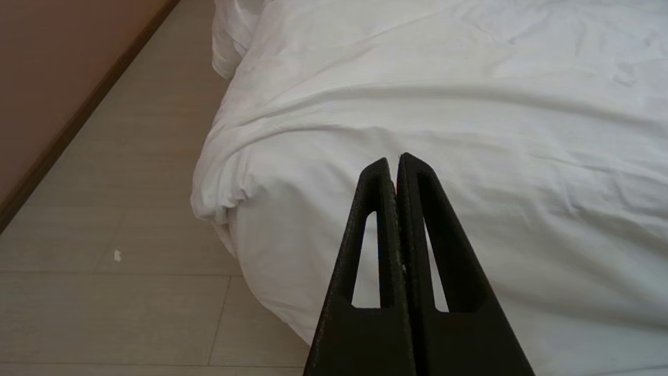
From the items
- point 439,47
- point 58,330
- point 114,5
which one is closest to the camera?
point 439,47

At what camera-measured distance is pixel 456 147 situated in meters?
0.368

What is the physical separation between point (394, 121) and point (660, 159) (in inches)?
8.57

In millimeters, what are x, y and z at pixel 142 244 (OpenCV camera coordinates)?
(-425, 125, 1016)

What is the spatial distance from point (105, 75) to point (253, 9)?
982mm

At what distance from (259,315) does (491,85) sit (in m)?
0.660

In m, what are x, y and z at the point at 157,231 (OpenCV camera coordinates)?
(-0.403, 0.100, 1.041)

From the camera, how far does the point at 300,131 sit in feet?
1.259

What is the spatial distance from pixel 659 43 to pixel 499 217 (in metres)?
0.287

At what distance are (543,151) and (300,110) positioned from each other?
0.681 ft

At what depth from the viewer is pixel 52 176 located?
1183 mm

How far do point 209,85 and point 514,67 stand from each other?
124.1 centimetres

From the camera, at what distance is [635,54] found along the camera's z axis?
1.445ft

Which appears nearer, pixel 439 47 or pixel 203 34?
pixel 439 47

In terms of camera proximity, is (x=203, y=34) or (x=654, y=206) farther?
(x=203, y=34)

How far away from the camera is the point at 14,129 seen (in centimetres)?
110.6

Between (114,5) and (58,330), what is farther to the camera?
(114,5)

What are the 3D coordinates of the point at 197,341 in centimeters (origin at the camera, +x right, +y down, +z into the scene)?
(-25.3, 28.6, 84.2)

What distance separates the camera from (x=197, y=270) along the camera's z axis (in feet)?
3.153

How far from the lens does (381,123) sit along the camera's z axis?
37.8 cm

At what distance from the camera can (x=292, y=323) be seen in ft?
1.639

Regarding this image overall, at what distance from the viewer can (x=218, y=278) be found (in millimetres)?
944

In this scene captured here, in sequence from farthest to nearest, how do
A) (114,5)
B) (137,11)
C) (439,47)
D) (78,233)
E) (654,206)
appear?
(137,11) > (114,5) > (78,233) > (439,47) > (654,206)
